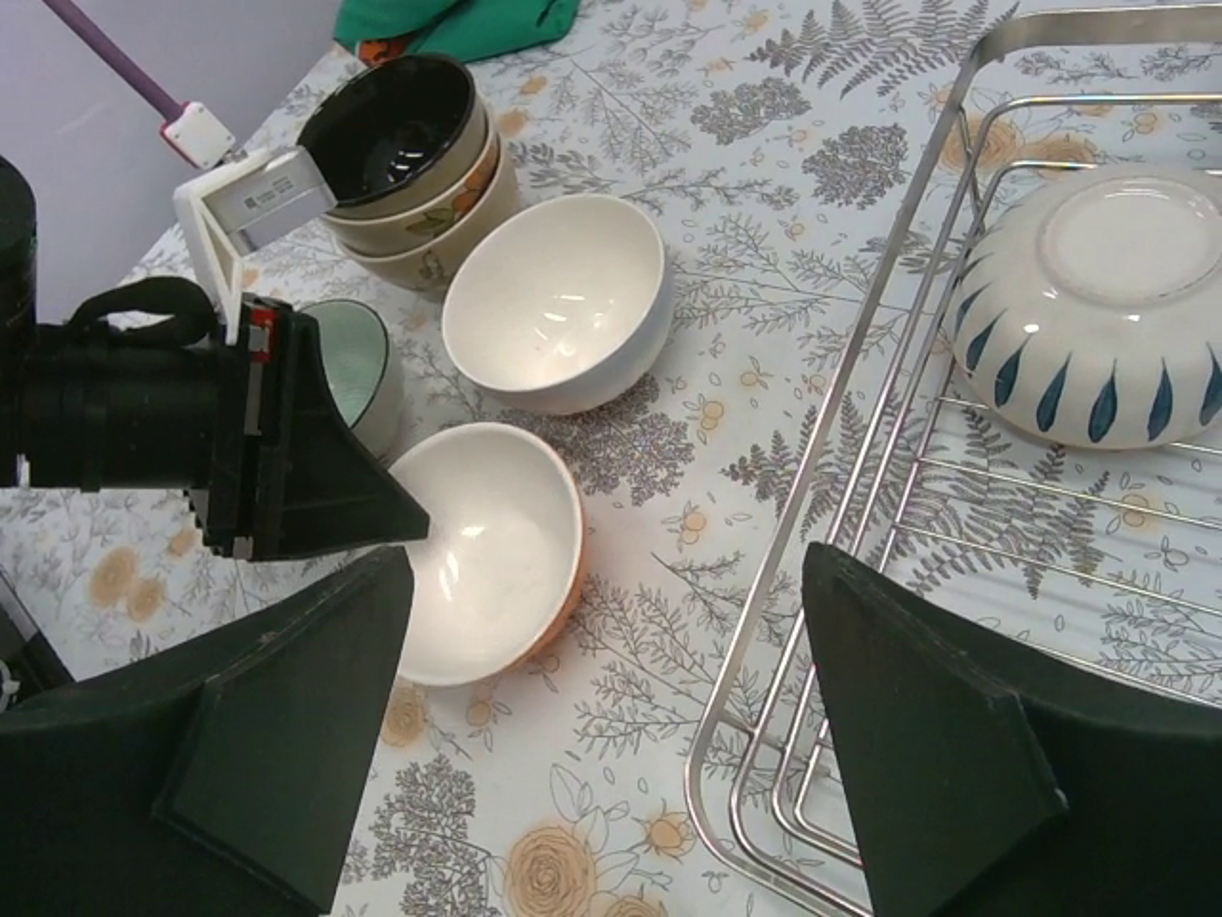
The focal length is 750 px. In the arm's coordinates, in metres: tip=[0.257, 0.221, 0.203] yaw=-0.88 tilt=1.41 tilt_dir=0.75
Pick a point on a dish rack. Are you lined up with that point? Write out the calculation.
Dish rack: at (902, 488)
Going straight down, the gripper lands at: (772, 732)
Offset right in the image ≈ 0.067 m
Offset up in the image ≈ 0.097 m
Image right, in the arm's axes = (cos(yaw), sin(yaw)) = (cos(-0.88), sin(-0.88)) = (0.637, -0.771)
Image up, in the arm's axes = (-sin(yaw), cos(yaw)) = (0.771, 0.637)
Move = offset right · image right + offset up · image up = 0.067 · (0.637, -0.771) + 0.097 · (0.771, 0.637) = (0.117, 0.010) m
New position = tip + move = (0.257, 0.221) + (0.117, 0.010) = (0.374, 0.231) m
Length of the move = √(0.117² + 0.010²) = 0.117 m
Lined up (within 0.02 m)? 0.117 ≥ 0.02, so no
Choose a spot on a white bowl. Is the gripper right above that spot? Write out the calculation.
White bowl: at (558, 314)
Going straight down, the gripper lands at: (772, 732)
Offset right in the image ≈ -0.091 m
Offset up in the image ≈ 0.222 m
Image right, in the arm's axes = (cos(yaw), sin(yaw)) = (cos(-0.88), sin(-0.88)) = (0.637, -0.771)
Image up, in the arm's axes = (-sin(yaw), cos(yaw)) = (0.771, 0.637)
Move = offset right · image right + offset up · image up = -0.091 · (0.637, -0.771) + 0.222 · (0.771, 0.637) = (0.113, 0.212) m
New position = tip + move = (0.257, 0.221) + (0.113, 0.212) = (0.370, 0.433) m
Length of the move = √(0.113² + 0.212²) = 0.240 m
Lined up (within 0.02 m)? 0.240 ≥ 0.02, so no
